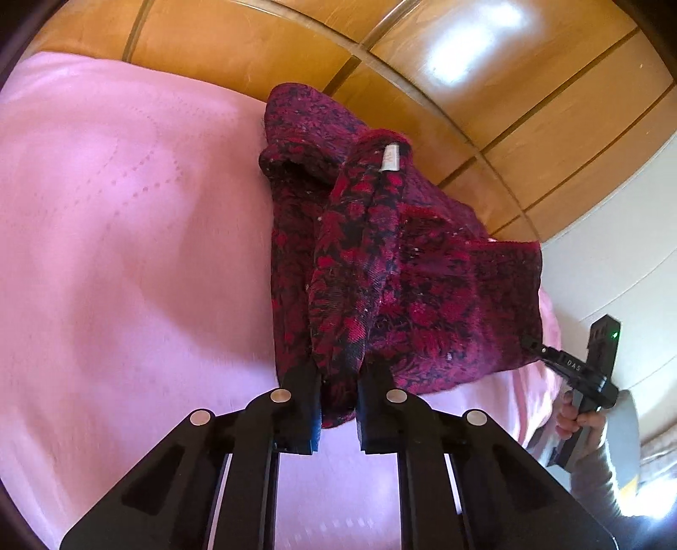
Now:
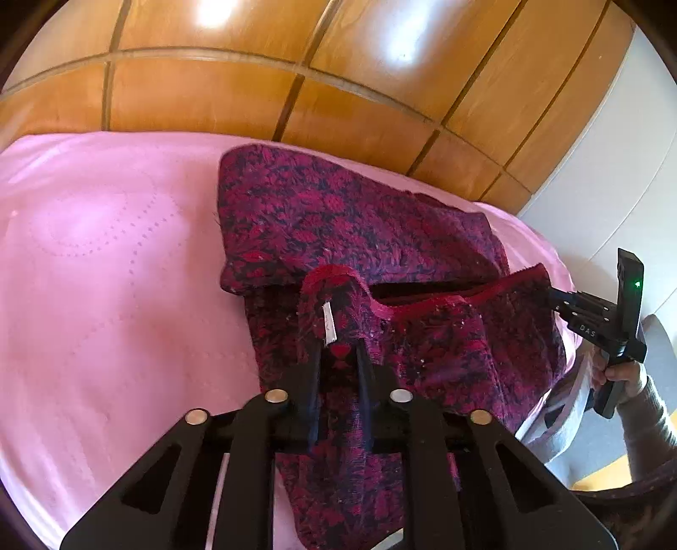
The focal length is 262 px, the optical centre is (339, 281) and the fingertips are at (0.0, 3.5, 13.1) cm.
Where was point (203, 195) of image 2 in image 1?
[213, 165]
